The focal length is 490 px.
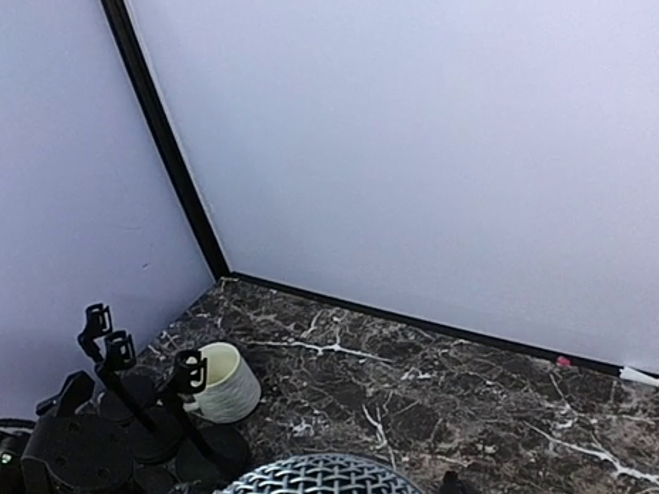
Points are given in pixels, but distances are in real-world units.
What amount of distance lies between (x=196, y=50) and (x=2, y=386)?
67.1cm

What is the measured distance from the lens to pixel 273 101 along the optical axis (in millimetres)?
722

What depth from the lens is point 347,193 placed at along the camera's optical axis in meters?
0.744

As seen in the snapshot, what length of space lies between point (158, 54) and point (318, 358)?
0.607 meters

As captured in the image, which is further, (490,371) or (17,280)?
(17,280)

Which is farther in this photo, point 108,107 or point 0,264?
point 108,107

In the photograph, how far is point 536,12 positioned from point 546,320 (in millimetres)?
423

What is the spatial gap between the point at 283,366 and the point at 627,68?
2.113 feet

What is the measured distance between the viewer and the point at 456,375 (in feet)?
2.205

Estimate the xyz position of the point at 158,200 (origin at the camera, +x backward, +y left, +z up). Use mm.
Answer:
(-933, 343, 94)

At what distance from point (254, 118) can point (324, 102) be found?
147 mm

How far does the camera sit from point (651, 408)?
0.525m

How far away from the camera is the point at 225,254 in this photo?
105.4 cm

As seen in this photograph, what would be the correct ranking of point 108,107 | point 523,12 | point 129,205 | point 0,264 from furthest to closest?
point 129,205, point 108,107, point 0,264, point 523,12

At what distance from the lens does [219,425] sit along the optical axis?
677 mm

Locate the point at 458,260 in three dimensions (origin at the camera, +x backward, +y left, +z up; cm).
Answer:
(-69.1, -18.7, -1.9)

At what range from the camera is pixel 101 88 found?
788 mm

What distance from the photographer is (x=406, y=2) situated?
1.681 ft

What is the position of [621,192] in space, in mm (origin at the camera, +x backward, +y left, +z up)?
(-490, -336, 64)

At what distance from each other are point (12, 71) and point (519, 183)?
0.784 metres

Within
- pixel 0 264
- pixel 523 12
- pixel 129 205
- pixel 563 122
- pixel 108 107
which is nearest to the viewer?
pixel 523 12

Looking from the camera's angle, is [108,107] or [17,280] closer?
[17,280]

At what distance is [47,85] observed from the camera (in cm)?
70.2
